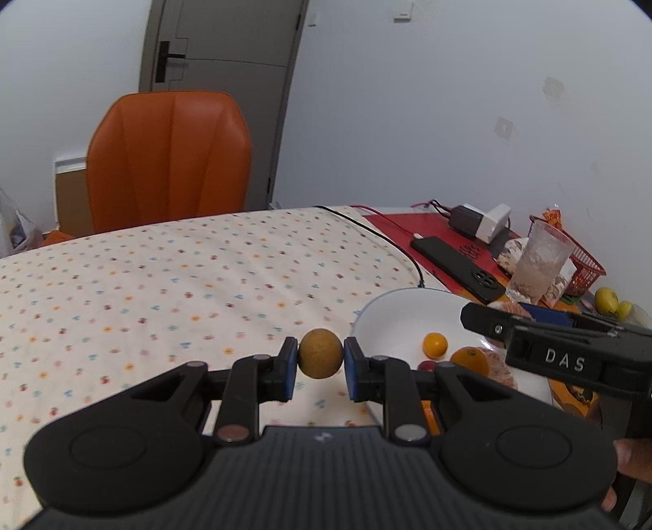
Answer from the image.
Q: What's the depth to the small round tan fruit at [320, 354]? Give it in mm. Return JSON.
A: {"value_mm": 139}
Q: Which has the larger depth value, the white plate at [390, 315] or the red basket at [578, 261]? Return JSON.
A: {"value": "red basket"}
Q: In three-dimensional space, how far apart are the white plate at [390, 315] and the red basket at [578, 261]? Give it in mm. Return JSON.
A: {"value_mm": 457}
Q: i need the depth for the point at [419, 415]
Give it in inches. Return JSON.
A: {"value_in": 2.6}
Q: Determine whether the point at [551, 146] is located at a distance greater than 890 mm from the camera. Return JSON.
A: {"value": false}
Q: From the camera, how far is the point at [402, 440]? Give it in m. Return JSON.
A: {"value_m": 0.058}
